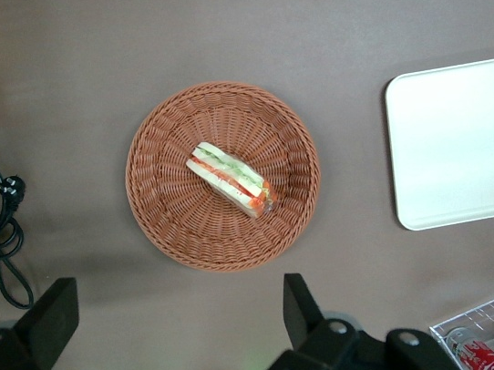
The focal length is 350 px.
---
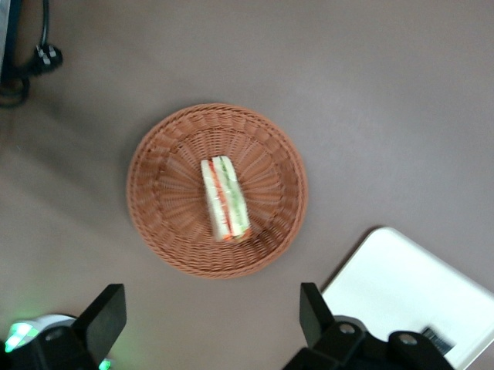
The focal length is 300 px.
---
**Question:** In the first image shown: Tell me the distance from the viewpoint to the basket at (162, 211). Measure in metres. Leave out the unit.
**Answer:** 0.576

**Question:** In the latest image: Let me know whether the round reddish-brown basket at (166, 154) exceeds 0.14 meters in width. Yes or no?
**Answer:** Yes.

